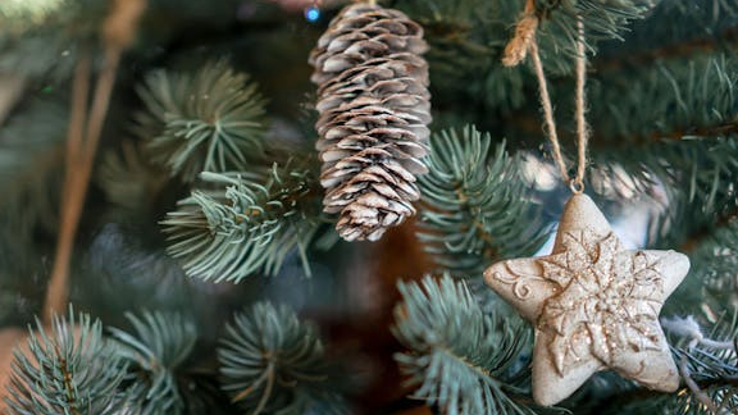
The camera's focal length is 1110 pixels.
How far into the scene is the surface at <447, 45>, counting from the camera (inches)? about 15.8in
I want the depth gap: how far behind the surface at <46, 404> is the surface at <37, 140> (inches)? about 7.6in
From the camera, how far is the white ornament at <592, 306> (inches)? about 13.0in
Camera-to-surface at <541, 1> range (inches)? about 13.6in
